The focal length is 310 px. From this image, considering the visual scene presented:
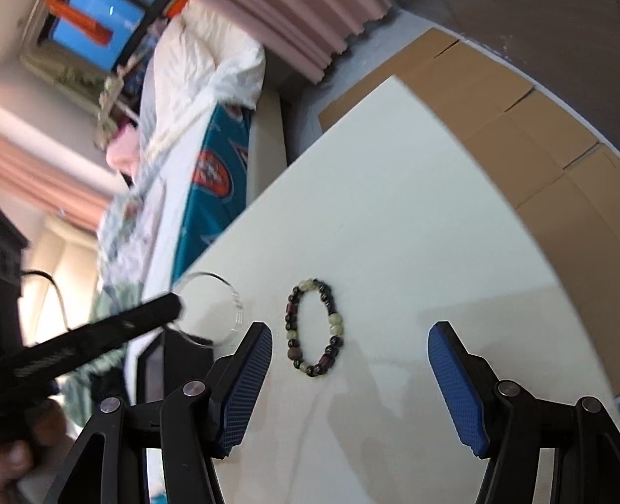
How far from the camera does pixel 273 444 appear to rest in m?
0.199

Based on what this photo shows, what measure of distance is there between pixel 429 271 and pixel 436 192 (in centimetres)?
5.1

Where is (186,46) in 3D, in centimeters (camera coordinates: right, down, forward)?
(-68.3, -106.1, 124.9)

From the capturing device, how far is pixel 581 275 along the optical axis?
0.390 metres

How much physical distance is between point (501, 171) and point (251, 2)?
1.291 m

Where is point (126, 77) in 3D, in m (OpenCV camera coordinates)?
(-1.351, -1.211, 1.629)

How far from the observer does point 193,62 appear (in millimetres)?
1263

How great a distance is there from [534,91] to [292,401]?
2.883 ft

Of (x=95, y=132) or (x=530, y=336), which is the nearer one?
(x=530, y=336)

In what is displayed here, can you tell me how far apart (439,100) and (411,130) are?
0.783m

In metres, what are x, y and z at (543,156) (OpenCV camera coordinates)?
(0.514, -0.217, 0.513)

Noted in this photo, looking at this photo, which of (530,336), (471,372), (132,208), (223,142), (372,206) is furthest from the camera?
(132,208)

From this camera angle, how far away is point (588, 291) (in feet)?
1.220

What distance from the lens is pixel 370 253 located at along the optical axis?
0.657ft

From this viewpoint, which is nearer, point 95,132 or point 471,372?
point 471,372

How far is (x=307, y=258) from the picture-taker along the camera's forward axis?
0.249 metres

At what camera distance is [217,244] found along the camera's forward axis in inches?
15.71

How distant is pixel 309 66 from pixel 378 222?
1376 mm

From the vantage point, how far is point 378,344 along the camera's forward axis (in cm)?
17.0

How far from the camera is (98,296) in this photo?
74.5 cm

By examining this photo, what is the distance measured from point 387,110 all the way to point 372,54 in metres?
1.293

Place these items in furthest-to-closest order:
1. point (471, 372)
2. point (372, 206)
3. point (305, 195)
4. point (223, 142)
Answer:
1. point (223, 142)
2. point (305, 195)
3. point (372, 206)
4. point (471, 372)
